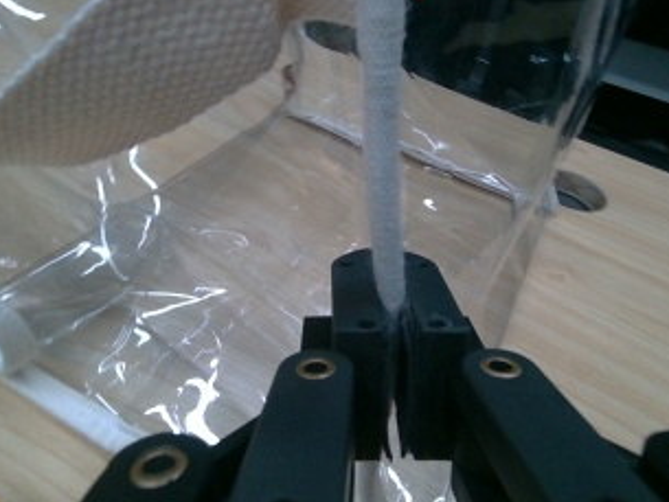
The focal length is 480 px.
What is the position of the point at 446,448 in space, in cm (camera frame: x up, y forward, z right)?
(-3.3, 7.8, 1.9)

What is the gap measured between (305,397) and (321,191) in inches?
9.00

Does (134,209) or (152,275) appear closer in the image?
(152,275)

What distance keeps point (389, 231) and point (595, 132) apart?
2.174 m

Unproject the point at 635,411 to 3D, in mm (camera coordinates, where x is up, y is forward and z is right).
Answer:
(-68, 199, 128)

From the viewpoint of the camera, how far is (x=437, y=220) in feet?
0.921

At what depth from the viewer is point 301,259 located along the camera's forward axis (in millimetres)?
240

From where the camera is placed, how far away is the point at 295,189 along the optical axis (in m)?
0.285

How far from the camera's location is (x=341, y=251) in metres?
0.248

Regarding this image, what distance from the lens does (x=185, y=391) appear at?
18.1cm

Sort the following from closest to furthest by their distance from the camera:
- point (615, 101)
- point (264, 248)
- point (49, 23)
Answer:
point (264, 248) < point (49, 23) < point (615, 101)

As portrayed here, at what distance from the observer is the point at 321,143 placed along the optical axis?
1.060ft

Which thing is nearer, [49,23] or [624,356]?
[624,356]

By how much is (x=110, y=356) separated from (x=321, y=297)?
0.300 ft

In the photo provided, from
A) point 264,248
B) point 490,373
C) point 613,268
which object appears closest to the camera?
point 490,373

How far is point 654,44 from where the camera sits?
1628mm

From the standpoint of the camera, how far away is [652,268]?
271 mm

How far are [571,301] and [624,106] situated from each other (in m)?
1.997

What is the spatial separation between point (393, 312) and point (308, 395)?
0.028 m

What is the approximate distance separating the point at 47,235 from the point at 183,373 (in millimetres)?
109

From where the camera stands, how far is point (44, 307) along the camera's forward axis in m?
0.201

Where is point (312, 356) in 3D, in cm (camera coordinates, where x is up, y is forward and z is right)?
(-1.6, 7.2, -0.3)

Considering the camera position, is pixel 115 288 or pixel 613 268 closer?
pixel 115 288
